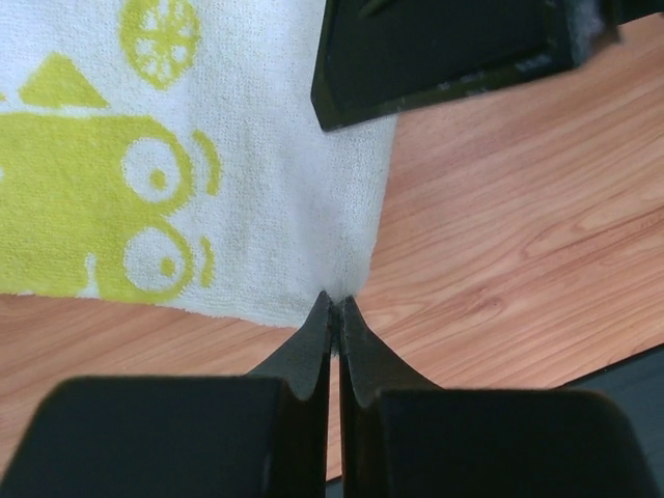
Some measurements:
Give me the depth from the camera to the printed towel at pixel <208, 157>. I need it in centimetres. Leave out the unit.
14.6
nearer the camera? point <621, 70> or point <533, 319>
point <621, 70>
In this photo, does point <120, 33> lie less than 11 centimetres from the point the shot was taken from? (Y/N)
N
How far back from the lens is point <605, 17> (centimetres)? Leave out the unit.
6.2
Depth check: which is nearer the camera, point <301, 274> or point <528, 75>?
point <528, 75>
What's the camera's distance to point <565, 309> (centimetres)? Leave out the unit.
18.5
